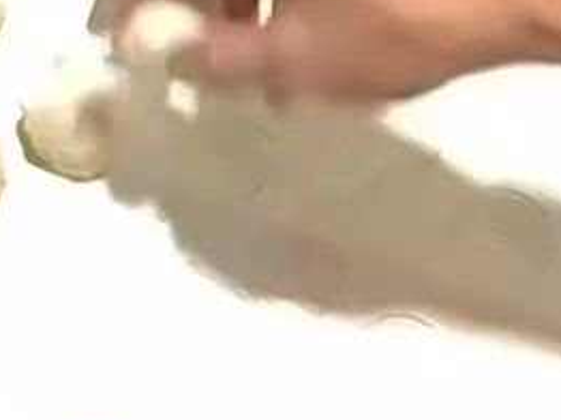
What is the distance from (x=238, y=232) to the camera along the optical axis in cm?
53.1

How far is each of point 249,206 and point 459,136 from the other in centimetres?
12.2

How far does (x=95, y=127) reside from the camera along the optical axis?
0.525 m

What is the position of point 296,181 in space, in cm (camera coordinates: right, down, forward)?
(0.6, -1.2, 53.0)

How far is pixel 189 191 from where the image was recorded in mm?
531

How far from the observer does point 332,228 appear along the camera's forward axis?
0.533m

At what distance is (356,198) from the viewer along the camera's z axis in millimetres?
532

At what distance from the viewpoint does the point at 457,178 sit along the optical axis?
53.7 centimetres

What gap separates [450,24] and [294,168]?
0.485 feet

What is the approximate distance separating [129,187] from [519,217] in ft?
0.526

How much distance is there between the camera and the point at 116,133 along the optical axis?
52.6cm

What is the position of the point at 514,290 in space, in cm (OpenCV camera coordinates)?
(9.5, 3.2, 53.7)

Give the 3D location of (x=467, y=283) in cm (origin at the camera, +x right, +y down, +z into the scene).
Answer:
(7.6, 3.0, 53.7)

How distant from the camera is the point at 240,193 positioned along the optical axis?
530 millimetres

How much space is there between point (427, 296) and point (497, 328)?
1.25 inches

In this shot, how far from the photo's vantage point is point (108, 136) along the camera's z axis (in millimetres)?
526
